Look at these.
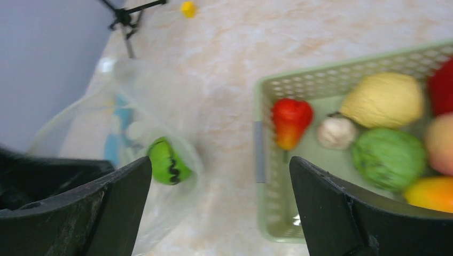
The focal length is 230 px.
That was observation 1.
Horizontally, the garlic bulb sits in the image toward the right.
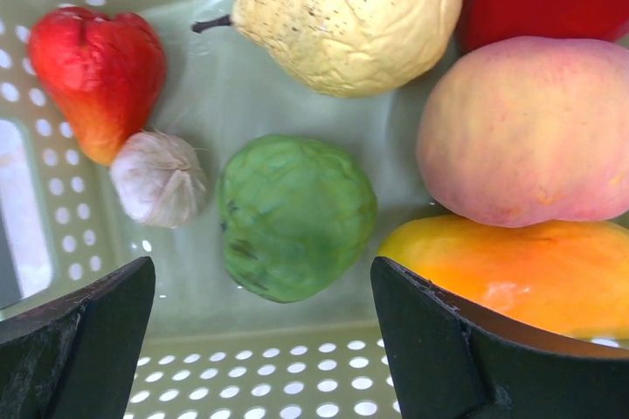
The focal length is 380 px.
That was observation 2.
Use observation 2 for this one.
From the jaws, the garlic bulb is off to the left as seen in the photo.
